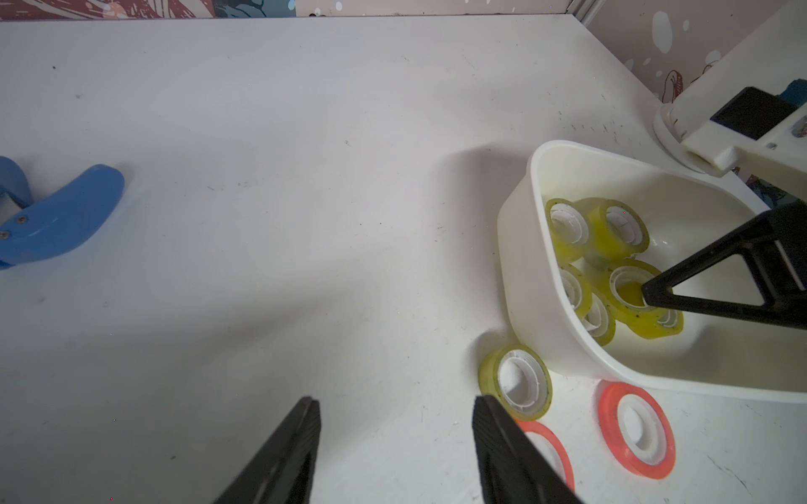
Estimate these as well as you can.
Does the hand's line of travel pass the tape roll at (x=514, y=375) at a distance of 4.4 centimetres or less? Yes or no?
No.
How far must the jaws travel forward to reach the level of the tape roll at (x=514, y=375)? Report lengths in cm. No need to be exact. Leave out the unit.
7
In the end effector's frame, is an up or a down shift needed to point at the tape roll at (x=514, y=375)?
down
